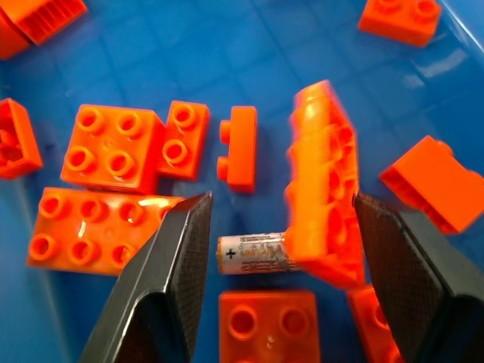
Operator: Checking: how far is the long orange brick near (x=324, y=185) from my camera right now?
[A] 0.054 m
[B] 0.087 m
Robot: [B] 0.087 m
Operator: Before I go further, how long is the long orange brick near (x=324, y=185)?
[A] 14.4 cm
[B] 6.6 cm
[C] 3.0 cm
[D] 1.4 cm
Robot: [B] 6.6 cm
